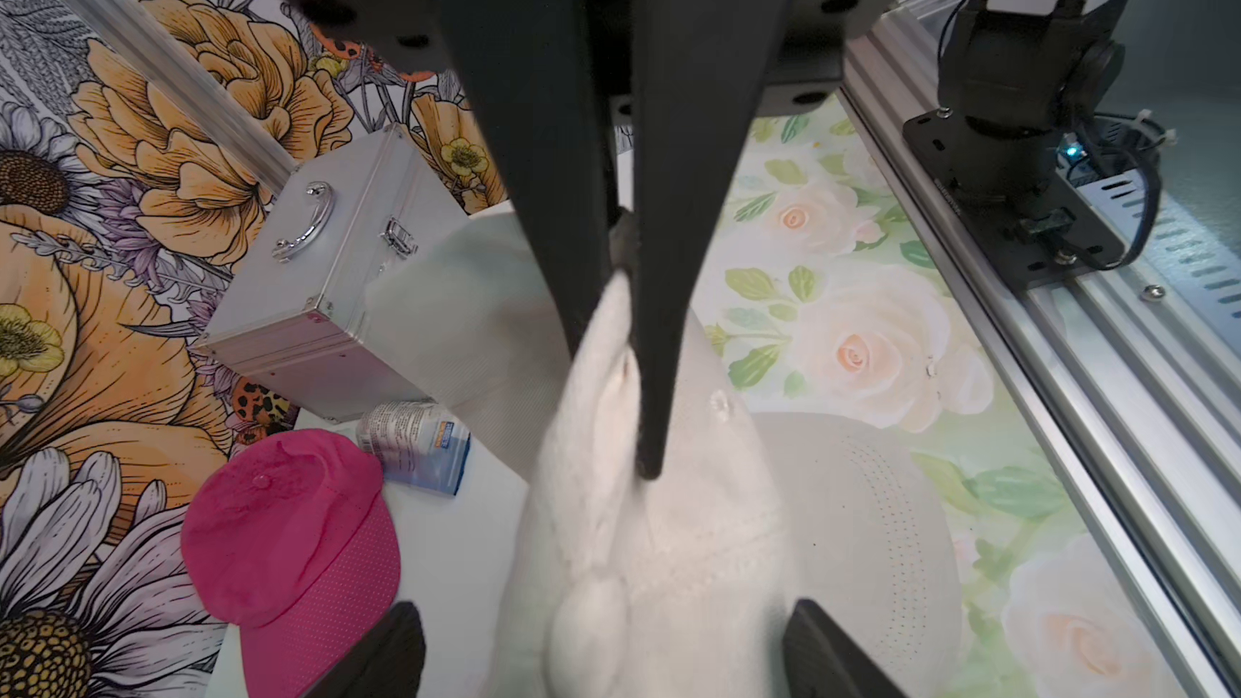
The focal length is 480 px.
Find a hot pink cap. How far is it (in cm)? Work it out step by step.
Location: (288, 534)
Edge pixels: (206, 608), (390, 520)
Size in the image = √((390 − 206)² + (608 − 520)²) = 204 px
Actual size ≈ 19.0 cm
Distance = focal length × actual size ÷ size in the image = 480 × 19.0 ÷ 204 = 44.7 cm
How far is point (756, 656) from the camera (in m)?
0.098
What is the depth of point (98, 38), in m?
0.518
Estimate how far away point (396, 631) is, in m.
0.084
